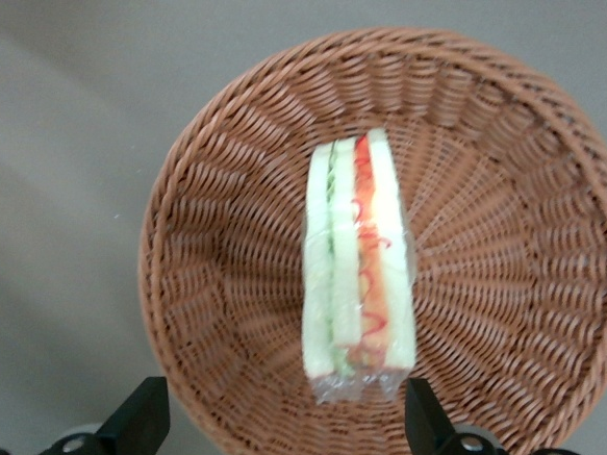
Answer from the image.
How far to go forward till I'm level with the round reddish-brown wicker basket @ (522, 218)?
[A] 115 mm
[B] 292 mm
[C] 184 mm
A
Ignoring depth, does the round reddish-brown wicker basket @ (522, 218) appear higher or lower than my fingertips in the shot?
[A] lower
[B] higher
B
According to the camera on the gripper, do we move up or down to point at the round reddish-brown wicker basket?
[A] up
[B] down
A
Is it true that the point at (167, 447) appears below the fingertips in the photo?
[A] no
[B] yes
B
